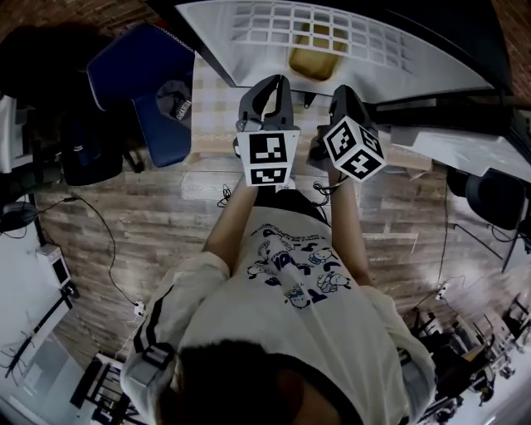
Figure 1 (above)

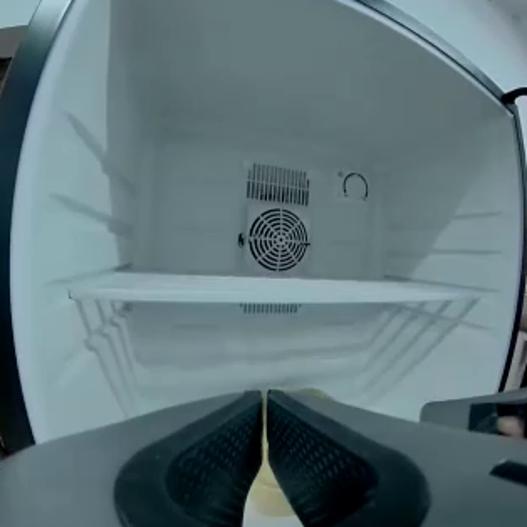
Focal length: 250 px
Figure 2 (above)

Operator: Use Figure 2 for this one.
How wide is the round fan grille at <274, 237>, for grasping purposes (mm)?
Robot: 83
